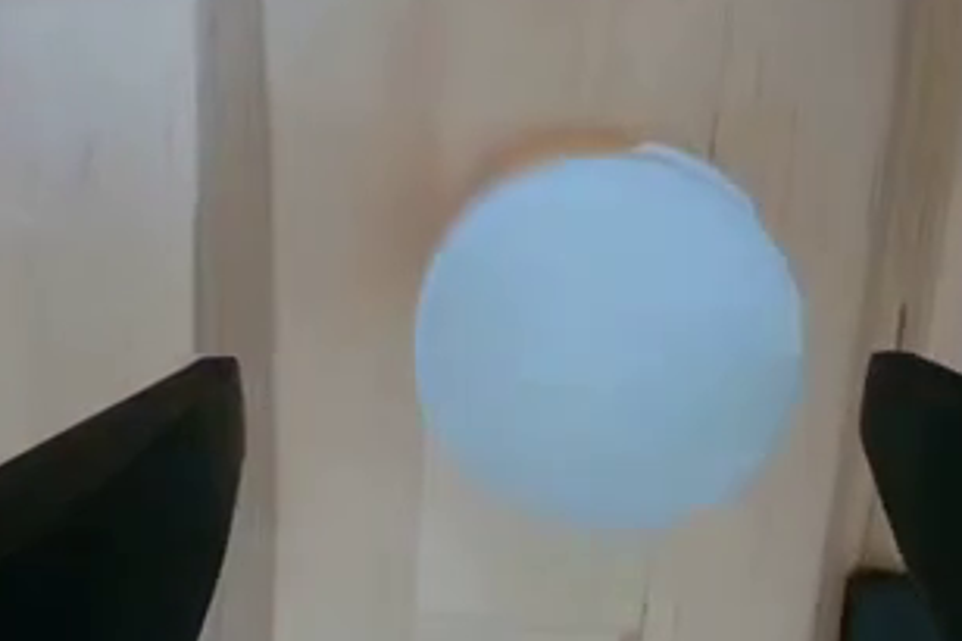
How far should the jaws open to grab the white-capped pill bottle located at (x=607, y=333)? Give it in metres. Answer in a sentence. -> Edge to edge, the white-capped pill bottle located at (x=607, y=333) spans 0.043 metres.
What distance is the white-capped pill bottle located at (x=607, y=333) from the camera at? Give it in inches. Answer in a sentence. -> The estimated depth of the white-capped pill bottle located at (x=607, y=333) from the camera is 4.4 inches.
